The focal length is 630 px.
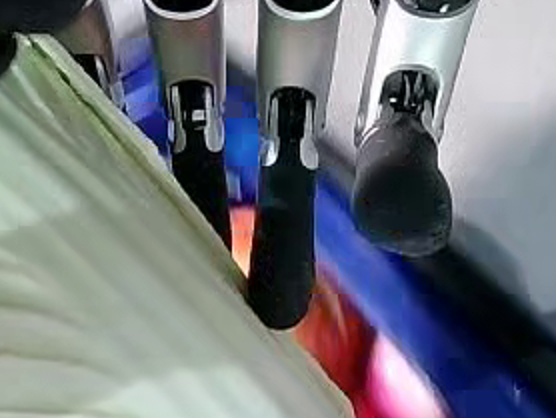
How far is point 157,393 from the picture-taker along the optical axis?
0.100 metres

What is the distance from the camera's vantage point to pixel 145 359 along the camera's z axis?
99mm

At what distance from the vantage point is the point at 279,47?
0.144 metres

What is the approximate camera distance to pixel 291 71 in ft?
0.483

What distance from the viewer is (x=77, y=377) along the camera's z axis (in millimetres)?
94

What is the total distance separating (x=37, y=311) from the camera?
0.302ft

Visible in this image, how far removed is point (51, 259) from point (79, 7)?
0.040 metres

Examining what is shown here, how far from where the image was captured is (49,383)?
0.092 metres

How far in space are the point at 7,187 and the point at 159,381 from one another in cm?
3.8

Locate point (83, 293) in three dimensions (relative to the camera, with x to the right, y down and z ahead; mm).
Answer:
(-30, 13, 95)

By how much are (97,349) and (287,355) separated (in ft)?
0.125

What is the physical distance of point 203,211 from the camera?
155 mm

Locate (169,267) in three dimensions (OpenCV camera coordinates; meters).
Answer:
(-0.018, 0.010, 0.103)

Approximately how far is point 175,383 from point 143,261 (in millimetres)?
21

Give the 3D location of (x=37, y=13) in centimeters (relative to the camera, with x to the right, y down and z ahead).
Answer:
(-2.3, -1.8, 6.1)

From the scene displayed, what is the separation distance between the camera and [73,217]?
94 mm

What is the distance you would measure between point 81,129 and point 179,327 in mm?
35
